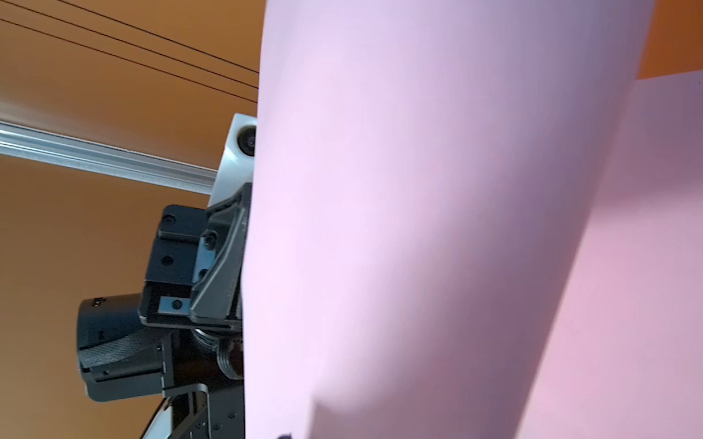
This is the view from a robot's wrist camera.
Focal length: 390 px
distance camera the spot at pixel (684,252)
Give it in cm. 20.6 cm
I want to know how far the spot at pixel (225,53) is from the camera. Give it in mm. 506 mm
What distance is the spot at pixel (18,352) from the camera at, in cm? 69.4 cm
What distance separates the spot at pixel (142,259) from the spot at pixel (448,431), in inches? 34.2 in
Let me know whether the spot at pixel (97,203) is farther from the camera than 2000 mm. No
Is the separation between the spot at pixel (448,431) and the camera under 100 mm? Yes
